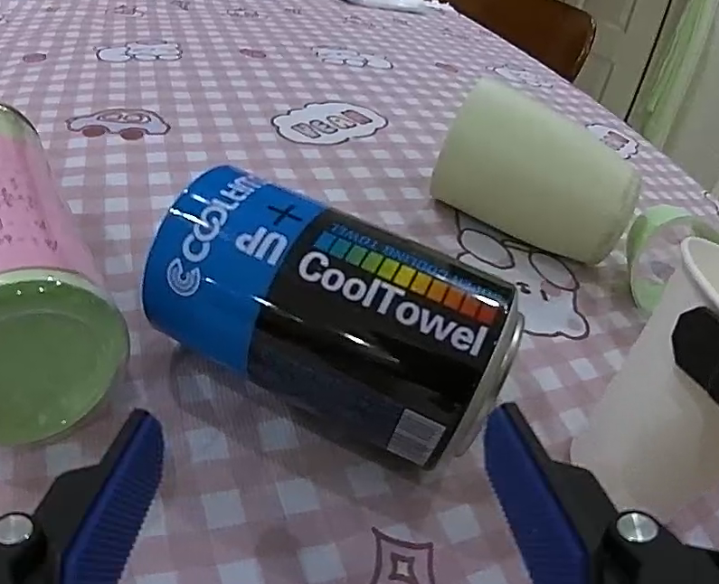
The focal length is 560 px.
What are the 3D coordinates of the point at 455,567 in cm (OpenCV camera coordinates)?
(3.1, 8.7, 16.0)

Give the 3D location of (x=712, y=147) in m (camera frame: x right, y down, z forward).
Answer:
(1.441, -0.564, 1.882)

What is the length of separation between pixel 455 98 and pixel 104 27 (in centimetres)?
35.9

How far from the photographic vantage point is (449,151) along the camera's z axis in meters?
0.279

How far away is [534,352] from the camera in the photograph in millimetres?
245

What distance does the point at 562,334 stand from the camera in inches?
10.18

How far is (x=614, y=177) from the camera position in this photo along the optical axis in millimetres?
265

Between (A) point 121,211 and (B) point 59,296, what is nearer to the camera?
(B) point 59,296

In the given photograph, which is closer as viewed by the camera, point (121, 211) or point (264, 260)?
point (264, 260)

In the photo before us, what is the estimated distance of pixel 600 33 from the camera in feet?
6.706

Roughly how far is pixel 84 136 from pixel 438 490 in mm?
286

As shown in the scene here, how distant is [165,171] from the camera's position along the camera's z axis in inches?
11.59

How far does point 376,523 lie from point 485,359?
0.213ft

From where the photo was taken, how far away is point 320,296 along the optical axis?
0.155 m

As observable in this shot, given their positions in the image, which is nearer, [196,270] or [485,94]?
[196,270]

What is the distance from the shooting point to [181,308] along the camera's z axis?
0.168 metres

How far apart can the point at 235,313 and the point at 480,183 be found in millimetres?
169
